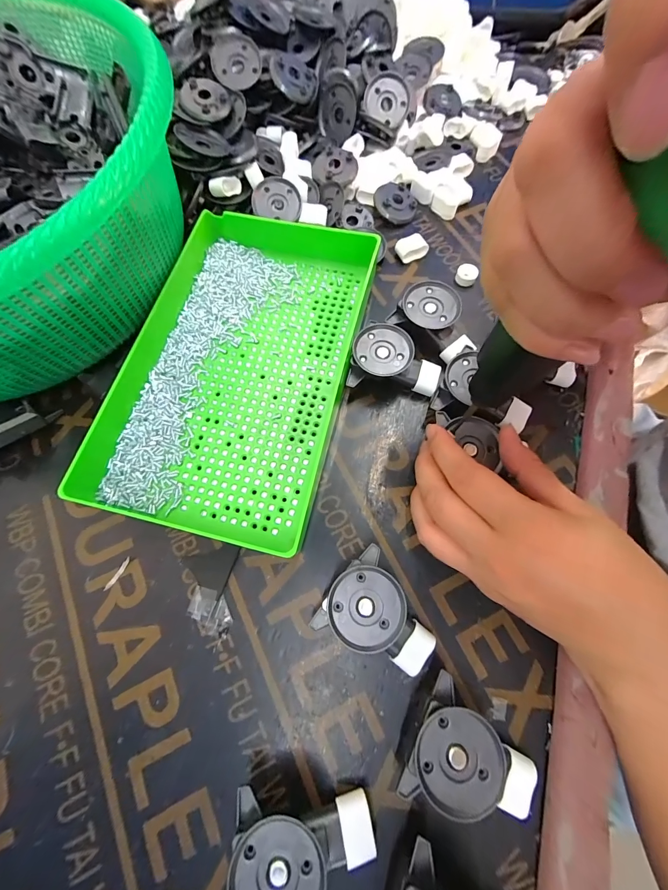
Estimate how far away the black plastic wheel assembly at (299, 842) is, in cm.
15.8
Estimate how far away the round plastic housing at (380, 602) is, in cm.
19.3
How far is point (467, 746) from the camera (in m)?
0.154
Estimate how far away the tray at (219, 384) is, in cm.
24.4
